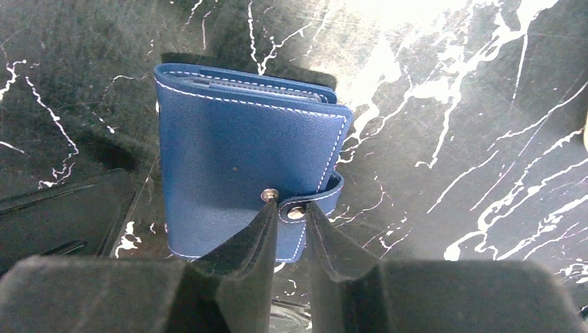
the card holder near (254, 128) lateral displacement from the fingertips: 9 millimeters to the left
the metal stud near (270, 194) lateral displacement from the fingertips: 4 millimeters to the left
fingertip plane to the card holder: 13 millimeters
